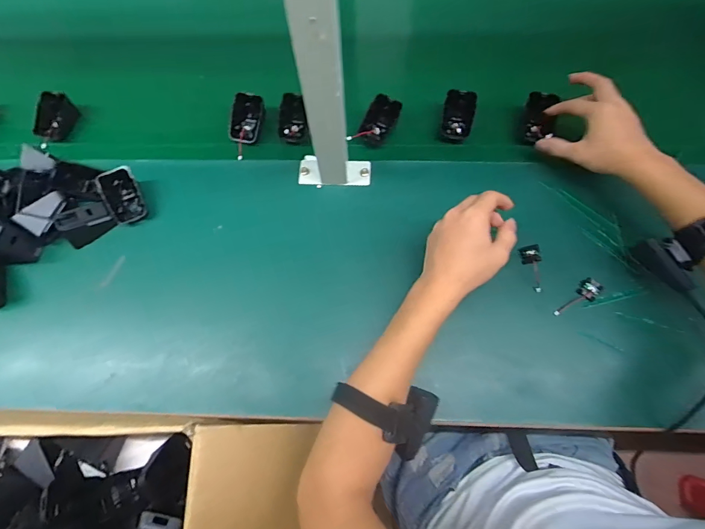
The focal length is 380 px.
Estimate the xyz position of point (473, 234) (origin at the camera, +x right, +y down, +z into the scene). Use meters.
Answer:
(0.120, -0.030, 0.379)

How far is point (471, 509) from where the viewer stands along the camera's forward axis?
481 mm

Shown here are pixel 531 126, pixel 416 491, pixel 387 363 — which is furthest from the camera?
pixel 531 126

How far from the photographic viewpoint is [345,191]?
544 mm

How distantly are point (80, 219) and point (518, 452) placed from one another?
0.656 m

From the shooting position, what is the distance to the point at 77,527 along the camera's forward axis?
39.0cm

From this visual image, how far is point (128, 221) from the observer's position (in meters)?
0.539

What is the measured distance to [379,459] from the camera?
1.128 ft

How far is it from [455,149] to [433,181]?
65 millimetres

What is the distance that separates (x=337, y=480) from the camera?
0.329m

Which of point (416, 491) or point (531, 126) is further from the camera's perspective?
point (531, 126)

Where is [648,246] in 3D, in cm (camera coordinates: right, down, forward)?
(35.7, -2.1, 46.1)

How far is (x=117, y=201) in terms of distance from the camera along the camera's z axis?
53.0cm

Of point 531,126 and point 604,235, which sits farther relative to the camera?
point 531,126

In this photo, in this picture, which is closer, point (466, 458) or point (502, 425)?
point (502, 425)

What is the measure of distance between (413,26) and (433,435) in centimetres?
163.7

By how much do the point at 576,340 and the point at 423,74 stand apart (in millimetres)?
1432

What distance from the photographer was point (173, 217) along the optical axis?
1.816 feet

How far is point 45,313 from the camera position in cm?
53.9

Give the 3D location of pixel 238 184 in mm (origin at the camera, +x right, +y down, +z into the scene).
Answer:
(-166, -116, 555)

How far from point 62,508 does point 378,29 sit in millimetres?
2029

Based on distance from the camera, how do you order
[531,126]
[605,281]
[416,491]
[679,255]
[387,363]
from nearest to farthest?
[387,363] < [679,255] < [605,281] < [416,491] < [531,126]

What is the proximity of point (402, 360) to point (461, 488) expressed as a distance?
250 millimetres
